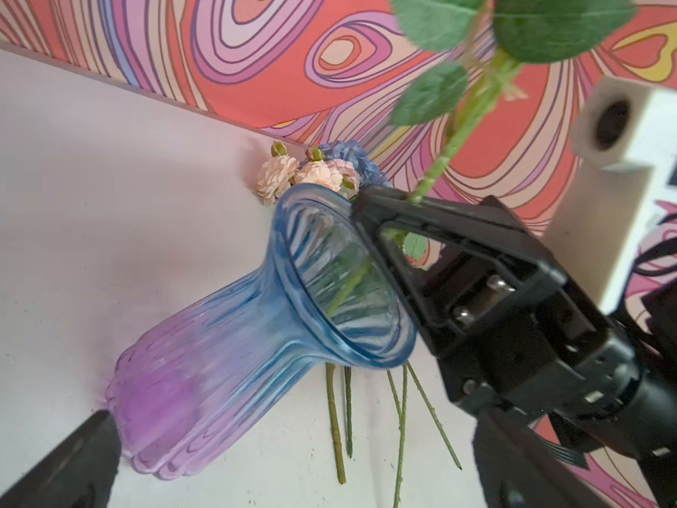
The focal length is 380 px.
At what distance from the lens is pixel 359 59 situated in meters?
0.689

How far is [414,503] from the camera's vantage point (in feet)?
1.583

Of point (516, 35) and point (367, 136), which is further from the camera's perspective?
point (367, 136)

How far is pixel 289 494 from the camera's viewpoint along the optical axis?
1.190 feet

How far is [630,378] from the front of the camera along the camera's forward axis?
0.207 meters

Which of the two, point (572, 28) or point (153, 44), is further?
point (153, 44)

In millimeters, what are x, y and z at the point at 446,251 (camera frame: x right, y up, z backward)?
(54, 2, -203)

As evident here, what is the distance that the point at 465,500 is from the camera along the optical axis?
0.558 metres

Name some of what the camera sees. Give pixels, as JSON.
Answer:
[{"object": "blue-to-purple glass vase", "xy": [221, 353]}]

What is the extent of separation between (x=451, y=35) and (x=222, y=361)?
0.186 m

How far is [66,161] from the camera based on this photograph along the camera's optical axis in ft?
1.128

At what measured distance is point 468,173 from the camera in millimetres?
809

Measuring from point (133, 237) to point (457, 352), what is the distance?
0.322 metres

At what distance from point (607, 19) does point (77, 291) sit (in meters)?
0.365

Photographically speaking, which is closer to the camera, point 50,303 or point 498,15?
point 498,15

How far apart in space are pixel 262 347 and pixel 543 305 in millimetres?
134

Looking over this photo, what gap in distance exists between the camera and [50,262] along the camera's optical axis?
291 millimetres

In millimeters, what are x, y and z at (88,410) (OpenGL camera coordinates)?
(-185, -107, -267)
